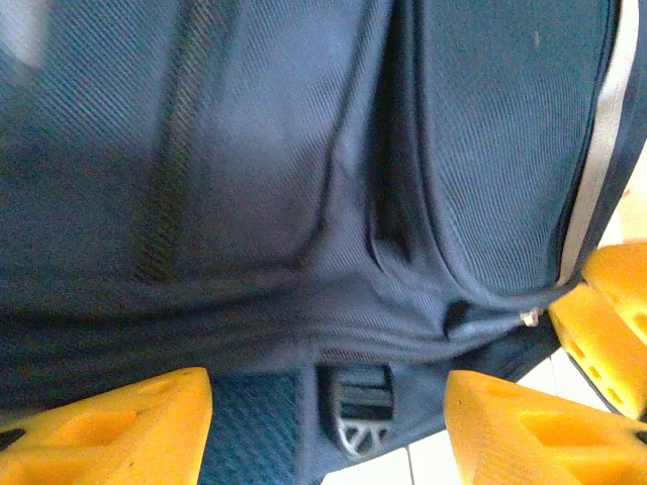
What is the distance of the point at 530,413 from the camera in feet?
0.23

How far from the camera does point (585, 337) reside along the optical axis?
0.18 m

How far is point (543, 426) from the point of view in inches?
2.87

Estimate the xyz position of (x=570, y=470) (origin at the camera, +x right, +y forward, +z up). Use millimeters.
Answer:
(36, 58, -33)

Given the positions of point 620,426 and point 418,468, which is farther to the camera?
point 418,468

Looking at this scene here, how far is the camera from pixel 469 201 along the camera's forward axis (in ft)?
0.39

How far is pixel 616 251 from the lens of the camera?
0.14 m

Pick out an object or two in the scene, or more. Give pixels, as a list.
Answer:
- black plastic buckle [356,407]

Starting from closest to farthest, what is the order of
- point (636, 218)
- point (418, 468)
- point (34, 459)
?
point (34, 459), point (418, 468), point (636, 218)

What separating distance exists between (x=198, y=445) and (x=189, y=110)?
7.3 cm

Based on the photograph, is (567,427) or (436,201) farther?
(436,201)

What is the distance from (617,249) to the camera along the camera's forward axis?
0.14m

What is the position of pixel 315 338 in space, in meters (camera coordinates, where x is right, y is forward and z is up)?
(-0.001, 0.104, -0.025)

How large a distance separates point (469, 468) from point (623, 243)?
0.11 meters

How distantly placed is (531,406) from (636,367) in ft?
0.48

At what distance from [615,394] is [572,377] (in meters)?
0.21

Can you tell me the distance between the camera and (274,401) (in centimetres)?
10.6

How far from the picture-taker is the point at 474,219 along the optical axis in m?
0.12
